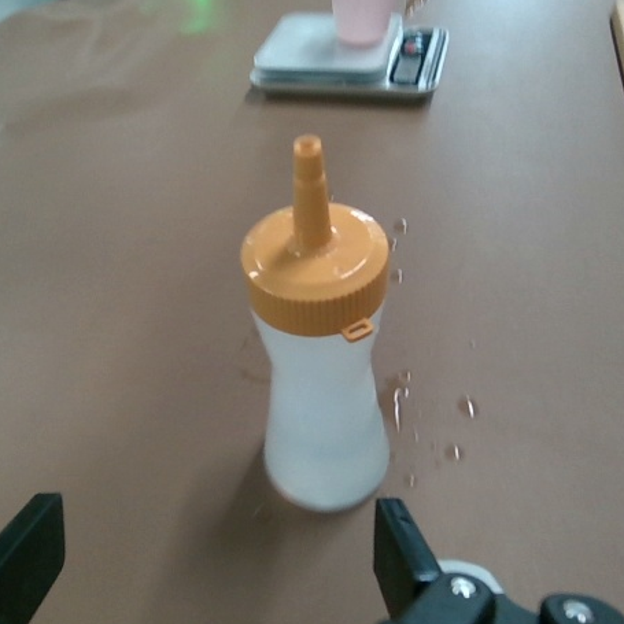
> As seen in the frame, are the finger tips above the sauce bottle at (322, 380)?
No.
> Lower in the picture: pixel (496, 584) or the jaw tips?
Pixel (496, 584) is lower in the picture.
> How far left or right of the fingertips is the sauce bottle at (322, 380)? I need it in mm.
To line the gripper up with the sauce bottle at (322, 380), it needs to move 36 mm to the right.
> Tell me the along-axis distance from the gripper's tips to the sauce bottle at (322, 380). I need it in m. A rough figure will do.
Moving straight along its axis, the tool tip reaches the level of the sauce bottle at (322, 380) after 0.04 m.
